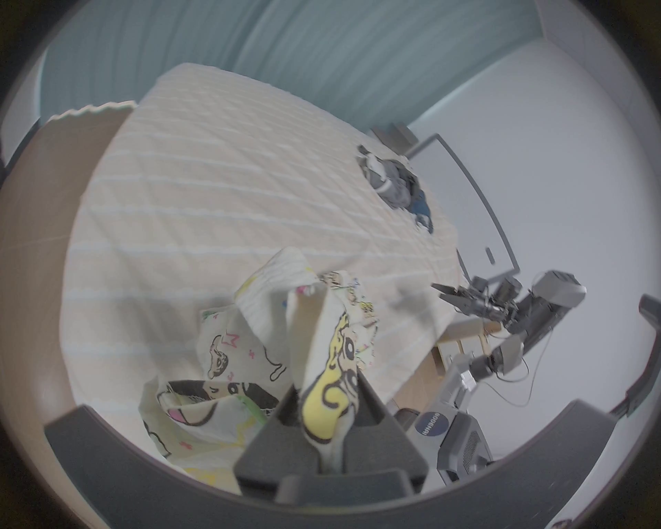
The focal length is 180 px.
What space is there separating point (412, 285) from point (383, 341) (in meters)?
0.294

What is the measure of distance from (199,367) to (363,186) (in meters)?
0.771

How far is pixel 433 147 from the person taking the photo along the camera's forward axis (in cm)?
141.0

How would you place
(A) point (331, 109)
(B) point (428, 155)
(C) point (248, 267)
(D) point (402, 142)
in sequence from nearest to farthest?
(C) point (248, 267), (A) point (331, 109), (B) point (428, 155), (D) point (402, 142)

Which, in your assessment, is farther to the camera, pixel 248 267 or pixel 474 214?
pixel 474 214

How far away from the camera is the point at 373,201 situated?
0.702 metres

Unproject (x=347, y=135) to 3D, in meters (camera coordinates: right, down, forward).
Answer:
(0.110, -0.769, 0.921)

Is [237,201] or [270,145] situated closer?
[237,201]

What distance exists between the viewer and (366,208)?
25.35 inches

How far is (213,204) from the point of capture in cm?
30.4

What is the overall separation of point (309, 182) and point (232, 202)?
25.1 centimetres

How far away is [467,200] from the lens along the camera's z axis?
1275 millimetres

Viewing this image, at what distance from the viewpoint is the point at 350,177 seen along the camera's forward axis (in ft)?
2.225

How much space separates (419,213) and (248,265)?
3.252ft

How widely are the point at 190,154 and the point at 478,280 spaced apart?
2.504 ft

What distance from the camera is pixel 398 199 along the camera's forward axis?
771mm

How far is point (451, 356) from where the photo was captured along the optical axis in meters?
1.183

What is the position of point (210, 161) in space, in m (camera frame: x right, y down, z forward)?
(-0.277, -0.240, 0.331)

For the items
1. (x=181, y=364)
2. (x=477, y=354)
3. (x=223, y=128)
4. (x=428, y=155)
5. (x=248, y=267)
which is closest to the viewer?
(x=181, y=364)

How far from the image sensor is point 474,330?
44.42 inches

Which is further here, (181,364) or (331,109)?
(331,109)

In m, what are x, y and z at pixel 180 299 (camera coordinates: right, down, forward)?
(-0.224, 0.054, 0.217)

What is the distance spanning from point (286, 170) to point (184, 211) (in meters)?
0.296
